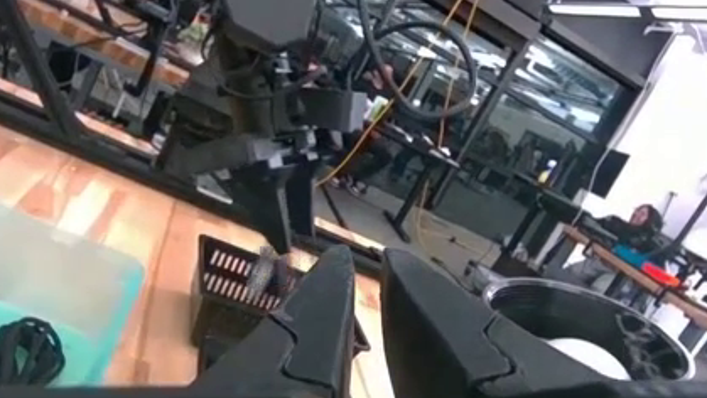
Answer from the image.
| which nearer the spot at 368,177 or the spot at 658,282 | the spot at 658,282 |
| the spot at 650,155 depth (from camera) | 4.04 m |
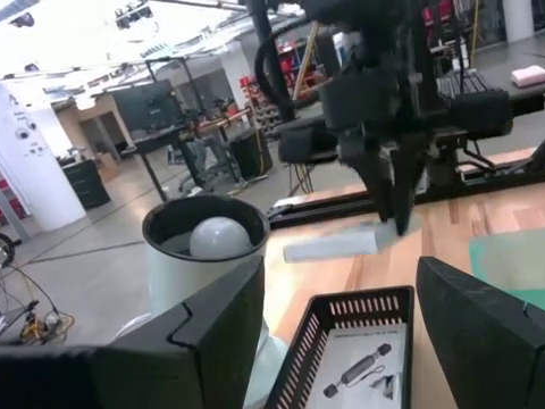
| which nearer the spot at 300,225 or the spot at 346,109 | the spot at 346,109 |
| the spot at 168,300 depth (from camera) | 0.32 m |
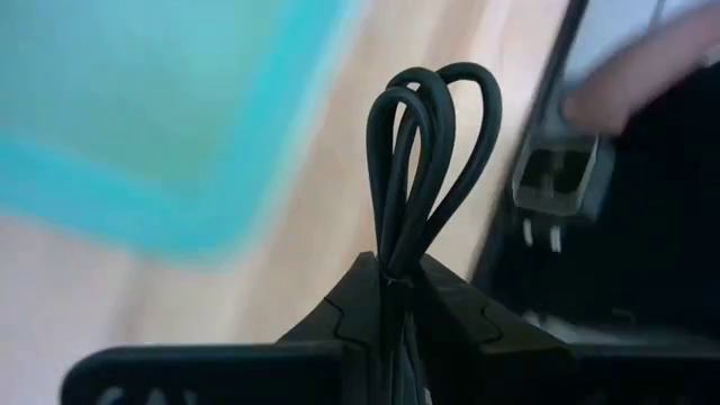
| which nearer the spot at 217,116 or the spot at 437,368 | the spot at 437,368 |
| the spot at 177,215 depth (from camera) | 0.18 m |
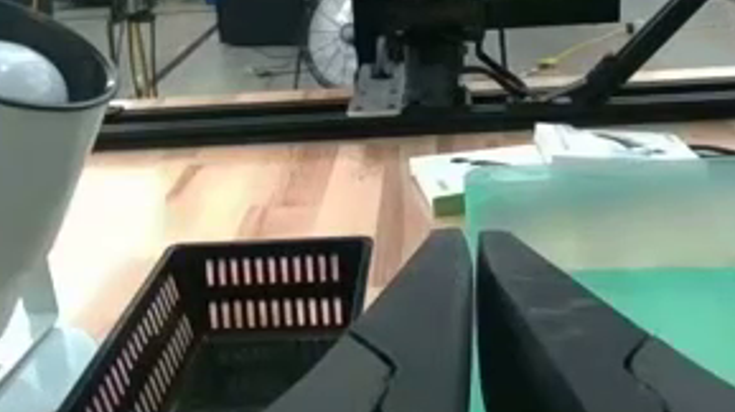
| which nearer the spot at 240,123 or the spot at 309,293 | the spot at 309,293 |
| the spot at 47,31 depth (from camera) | 0.38 m |
